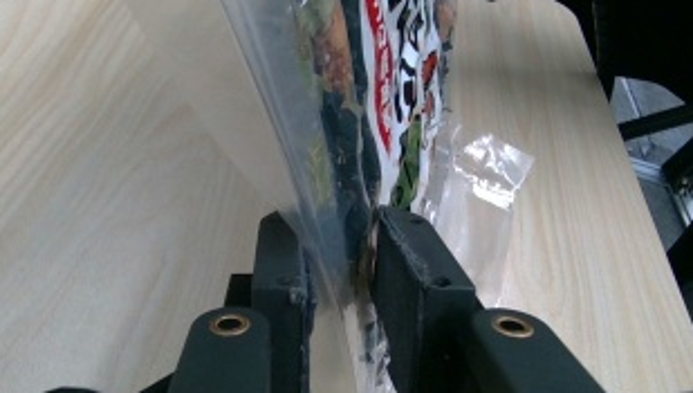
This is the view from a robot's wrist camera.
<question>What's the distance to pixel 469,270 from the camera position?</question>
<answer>About 21 cm from the camera.</answer>
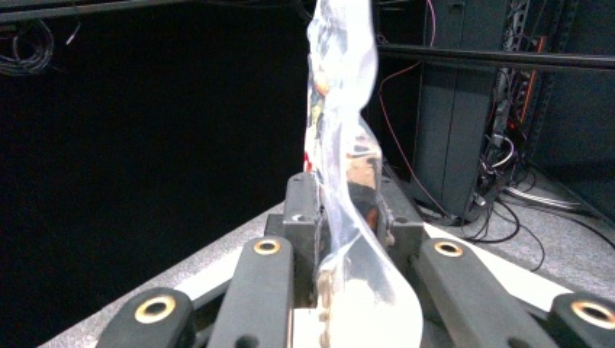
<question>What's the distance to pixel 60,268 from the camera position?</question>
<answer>About 83 cm from the camera.</answer>
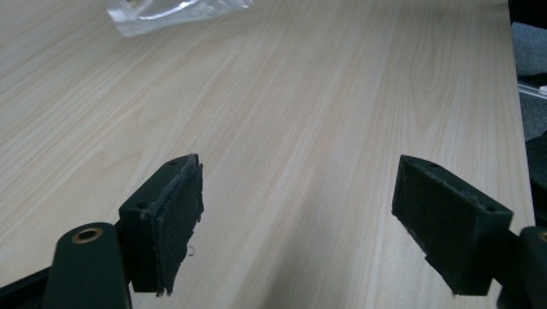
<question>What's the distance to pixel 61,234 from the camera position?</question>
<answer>About 15 cm from the camera.</answer>
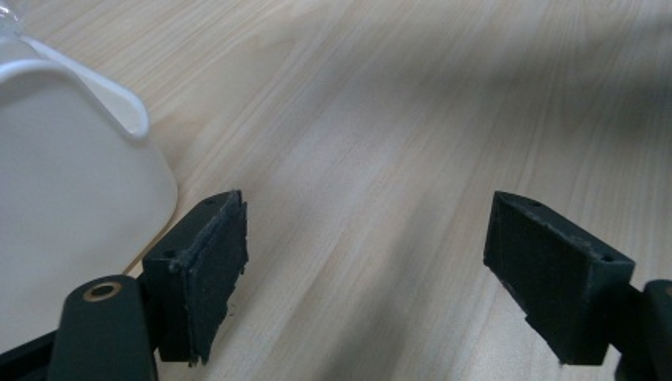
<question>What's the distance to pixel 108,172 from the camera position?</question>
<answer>About 10 cm from the camera.</answer>
